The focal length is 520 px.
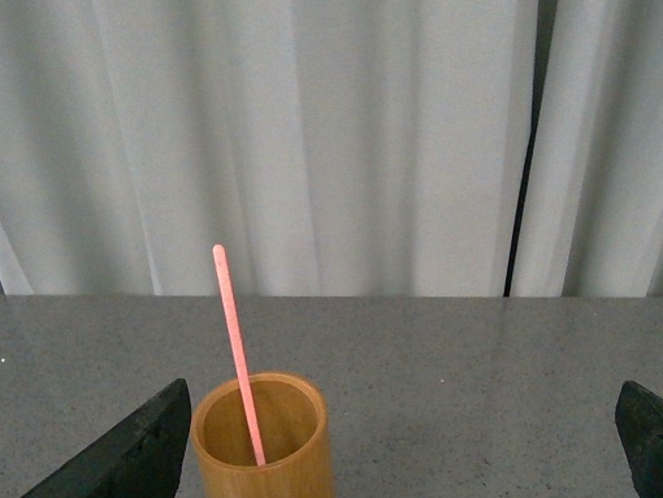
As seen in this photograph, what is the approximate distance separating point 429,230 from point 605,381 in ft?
0.817

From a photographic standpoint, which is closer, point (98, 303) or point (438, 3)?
point (438, 3)

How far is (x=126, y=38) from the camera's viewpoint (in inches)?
20.95

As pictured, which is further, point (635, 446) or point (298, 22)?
point (298, 22)

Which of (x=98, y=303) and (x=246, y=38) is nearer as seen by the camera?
(x=246, y=38)

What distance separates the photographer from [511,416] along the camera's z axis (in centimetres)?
45.9

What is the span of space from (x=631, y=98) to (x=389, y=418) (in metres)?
0.426

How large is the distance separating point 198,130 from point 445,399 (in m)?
0.393

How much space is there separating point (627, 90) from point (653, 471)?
0.575m

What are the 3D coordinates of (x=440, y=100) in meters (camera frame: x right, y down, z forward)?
(0.113, -0.154, 0.544)

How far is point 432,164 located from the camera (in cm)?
57.8

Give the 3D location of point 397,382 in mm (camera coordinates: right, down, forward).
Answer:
(65, 133, 507)

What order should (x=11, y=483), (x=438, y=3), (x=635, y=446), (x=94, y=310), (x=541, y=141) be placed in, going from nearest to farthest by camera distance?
(x=635, y=446)
(x=11, y=483)
(x=438, y=3)
(x=541, y=141)
(x=94, y=310)

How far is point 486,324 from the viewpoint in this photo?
58.9 centimetres

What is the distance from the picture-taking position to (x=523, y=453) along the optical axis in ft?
1.381

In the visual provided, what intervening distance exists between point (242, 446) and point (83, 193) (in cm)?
45.4

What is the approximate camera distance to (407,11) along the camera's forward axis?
20.90 inches

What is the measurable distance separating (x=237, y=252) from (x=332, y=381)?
0.247 m

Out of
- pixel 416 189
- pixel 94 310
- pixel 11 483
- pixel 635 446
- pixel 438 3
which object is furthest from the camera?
pixel 94 310

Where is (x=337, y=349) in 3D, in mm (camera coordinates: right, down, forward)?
(7, 109, 557)

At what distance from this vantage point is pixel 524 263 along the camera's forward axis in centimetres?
62.5

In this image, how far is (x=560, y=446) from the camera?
16.79 inches

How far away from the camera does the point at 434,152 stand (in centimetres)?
57.1
